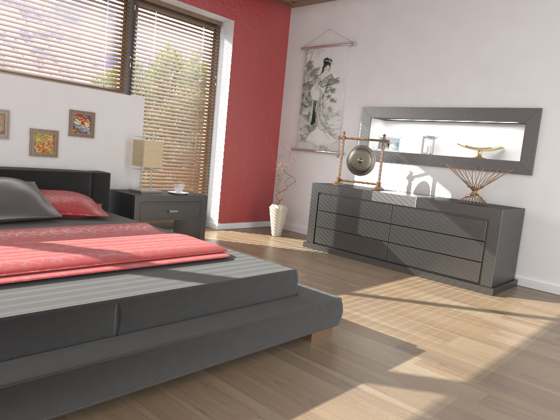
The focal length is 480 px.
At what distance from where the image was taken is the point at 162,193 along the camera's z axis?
4026mm

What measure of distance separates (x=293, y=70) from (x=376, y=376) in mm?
4066

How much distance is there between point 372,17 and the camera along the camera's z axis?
4658 millimetres

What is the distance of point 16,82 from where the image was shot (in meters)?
3.37

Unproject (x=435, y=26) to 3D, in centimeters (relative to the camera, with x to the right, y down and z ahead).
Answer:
(136, -160, 423)

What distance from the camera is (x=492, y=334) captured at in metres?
2.56

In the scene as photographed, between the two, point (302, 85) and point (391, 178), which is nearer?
point (391, 178)

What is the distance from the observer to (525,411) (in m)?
1.76

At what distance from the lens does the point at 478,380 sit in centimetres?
198

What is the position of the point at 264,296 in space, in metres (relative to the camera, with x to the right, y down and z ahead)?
(-0.07, 0.38, 2.14)

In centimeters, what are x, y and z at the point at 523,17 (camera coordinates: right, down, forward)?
(188, -149, 375)

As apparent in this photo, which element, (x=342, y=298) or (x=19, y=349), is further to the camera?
(x=342, y=298)

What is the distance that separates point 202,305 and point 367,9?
3.82 m

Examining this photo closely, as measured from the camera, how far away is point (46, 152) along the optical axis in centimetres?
359

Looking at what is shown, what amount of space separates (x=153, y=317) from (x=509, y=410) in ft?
4.34

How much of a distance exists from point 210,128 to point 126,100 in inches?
46.3

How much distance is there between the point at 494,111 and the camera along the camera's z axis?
12.8 ft

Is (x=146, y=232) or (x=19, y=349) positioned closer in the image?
(x=19, y=349)

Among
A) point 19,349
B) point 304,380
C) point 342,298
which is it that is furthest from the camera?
point 342,298

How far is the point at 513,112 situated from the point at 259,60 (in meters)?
2.57

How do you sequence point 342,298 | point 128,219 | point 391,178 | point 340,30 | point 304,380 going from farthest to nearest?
point 340,30 → point 391,178 → point 128,219 → point 342,298 → point 304,380

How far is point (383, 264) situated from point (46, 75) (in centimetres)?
306

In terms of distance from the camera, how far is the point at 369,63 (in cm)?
469
